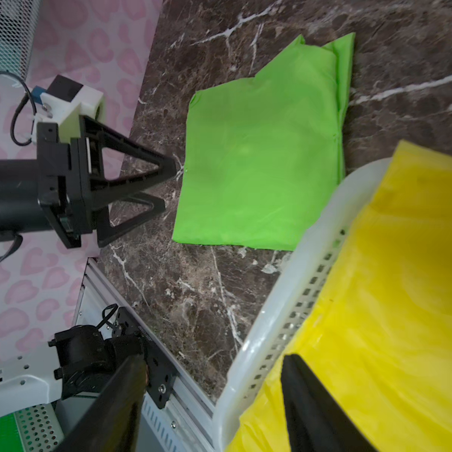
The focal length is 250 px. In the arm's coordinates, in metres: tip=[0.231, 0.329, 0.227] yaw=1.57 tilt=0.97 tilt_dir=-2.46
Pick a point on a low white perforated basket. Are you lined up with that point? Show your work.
Low white perforated basket: pixel (288, 305)
Where the gripper would land if lowered vertically: (325, 333)
Gap right in the image: about -0.023 m
Gap up in the image: about 0.017 m
Image right, in the arm's axes = (cos(yaw), sin(yaw)) = (cos(1.57), sin(1.57)) = (0.001, 1.000)
Image up, in the arm's axes = (-sin(yaw), cos(yaw)) = (-1.000, 0.001)
Move = gap right * image right + gap up * image up = -0.023 * (0.001, 1.000) + 0.017 * (-1.000, 0.001) = (-0.017, -0.023) m
Target = tip + move = (0.231, 0.329) + (-0.017, -0.023) = (0.214, 0.306) m
Distance to move = sqrt((-0.017)^2 + (-0.023)^2) = 0.029 m
Lined up (within 0.02 m)? 0.029 >= 0.02, so no
